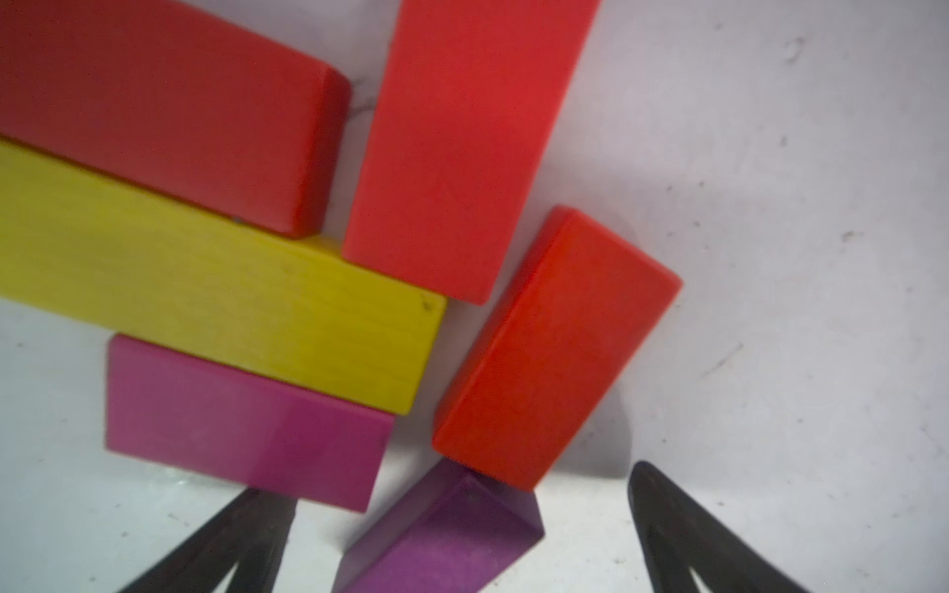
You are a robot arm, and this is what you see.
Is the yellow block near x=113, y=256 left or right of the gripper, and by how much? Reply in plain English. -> The lateral offset of the yellow block near x=113, y=256 from the gripper fingertips is 6.6 centimetres to the left.
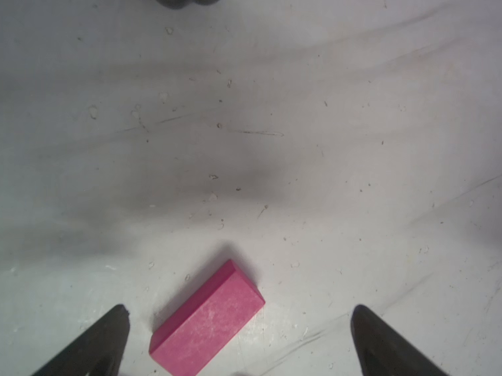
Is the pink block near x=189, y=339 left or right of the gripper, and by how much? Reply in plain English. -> The lateral offset of the pink block near x=189, y=339 from the gripper fingertips is 2.9 centimetres to the left.
